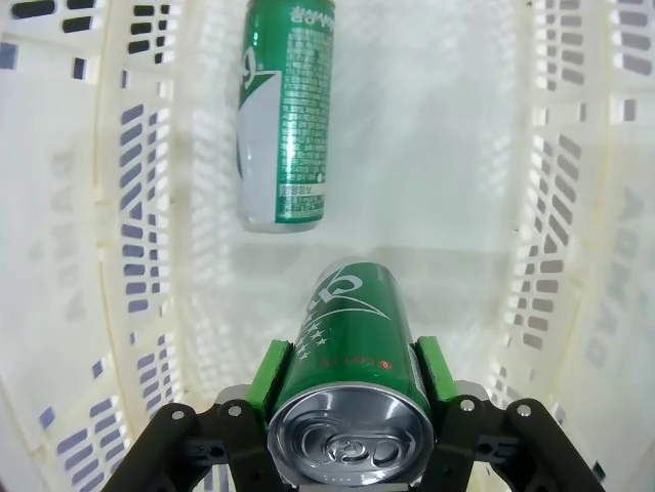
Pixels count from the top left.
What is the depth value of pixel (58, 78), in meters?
0.111
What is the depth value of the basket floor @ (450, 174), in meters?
0.228
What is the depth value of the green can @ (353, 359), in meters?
0.106
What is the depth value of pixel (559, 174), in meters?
0.174
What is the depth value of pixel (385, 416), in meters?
0.096
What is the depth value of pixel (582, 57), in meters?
0.140
